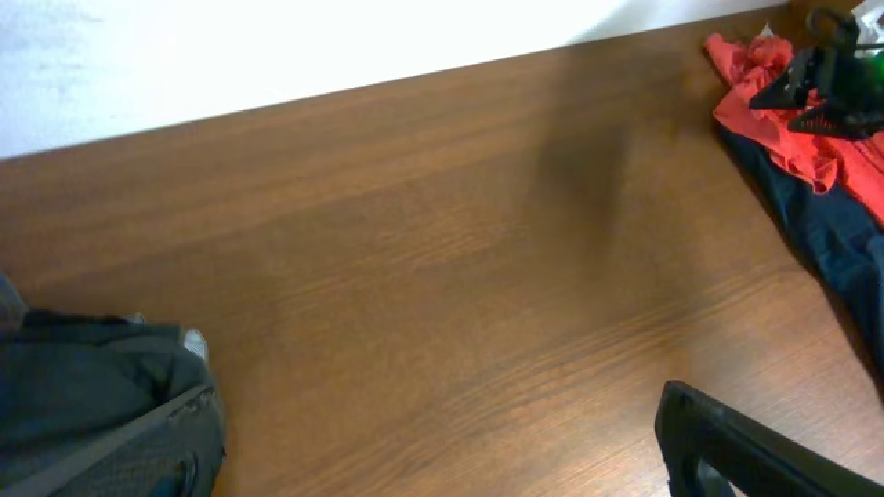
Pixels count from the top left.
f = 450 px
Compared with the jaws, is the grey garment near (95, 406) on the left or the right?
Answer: left
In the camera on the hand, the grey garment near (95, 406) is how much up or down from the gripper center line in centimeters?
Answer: down 13 centimetres
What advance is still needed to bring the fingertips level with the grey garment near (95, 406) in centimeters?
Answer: roughly 12 centimetres
